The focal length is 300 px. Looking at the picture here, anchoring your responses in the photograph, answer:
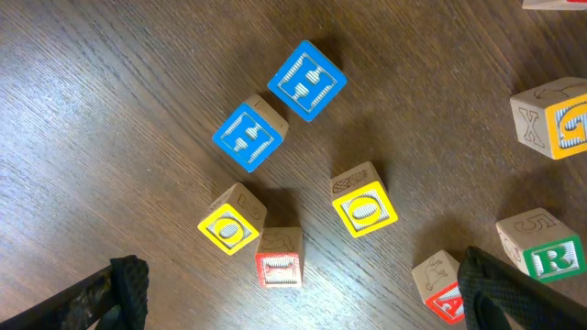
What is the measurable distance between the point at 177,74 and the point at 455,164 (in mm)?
187

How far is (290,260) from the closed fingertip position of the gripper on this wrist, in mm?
107

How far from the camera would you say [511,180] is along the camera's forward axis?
193mm

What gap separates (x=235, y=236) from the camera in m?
0.194

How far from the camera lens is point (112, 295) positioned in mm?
74

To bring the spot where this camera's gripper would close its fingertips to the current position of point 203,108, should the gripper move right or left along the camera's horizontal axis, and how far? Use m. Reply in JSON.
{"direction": "left", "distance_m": 0.058}

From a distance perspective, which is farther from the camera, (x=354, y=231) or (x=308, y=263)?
(x=308, y=263)

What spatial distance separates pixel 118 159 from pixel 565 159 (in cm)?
29.8

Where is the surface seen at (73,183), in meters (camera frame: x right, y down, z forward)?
(-0.169, 0.014, 0.227)

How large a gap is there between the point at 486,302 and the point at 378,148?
12.7 centimetres

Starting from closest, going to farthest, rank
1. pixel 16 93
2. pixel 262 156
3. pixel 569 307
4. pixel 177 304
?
pixel 569 307
pixel 262 156
pixel 16 93
pixel 177 304

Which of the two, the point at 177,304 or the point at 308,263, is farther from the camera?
the point at 177,304

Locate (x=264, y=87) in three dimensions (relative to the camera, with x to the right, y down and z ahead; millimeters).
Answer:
(-18, -49, 185)

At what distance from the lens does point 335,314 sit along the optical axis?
0.832 ft

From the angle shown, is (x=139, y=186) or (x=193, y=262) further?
(x=193, y=262)

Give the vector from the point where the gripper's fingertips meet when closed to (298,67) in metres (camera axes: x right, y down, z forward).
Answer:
(0.003, -0.083, 0.054)

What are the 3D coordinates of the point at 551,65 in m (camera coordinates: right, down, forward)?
(0.144, -0.056, 0.165)

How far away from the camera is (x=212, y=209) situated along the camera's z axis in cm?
19.6

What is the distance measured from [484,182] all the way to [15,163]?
13.40 inches

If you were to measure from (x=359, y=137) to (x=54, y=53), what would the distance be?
204 millimetres

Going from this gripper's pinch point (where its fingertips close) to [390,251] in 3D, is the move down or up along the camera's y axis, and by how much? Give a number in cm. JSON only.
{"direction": "down", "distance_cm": 3.1}

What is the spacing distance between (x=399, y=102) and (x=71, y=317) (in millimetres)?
178

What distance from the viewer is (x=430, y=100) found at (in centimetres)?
17.9

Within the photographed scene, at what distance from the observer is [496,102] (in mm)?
176

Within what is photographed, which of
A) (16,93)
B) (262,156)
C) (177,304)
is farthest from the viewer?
(177,304)

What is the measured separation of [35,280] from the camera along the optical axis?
272 mm

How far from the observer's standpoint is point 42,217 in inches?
9.56
